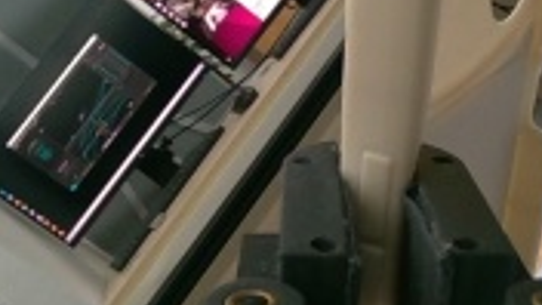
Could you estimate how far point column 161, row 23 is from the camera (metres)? Depth: 1.810 metres.
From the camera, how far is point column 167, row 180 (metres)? 1.912 metres from the camera.
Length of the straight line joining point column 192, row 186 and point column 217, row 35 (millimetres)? About 481 millimetres, straight-line.
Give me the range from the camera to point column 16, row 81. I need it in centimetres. Its depth is about 199.9 centimetres.
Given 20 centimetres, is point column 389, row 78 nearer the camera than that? yep
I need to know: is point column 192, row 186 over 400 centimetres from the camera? nope
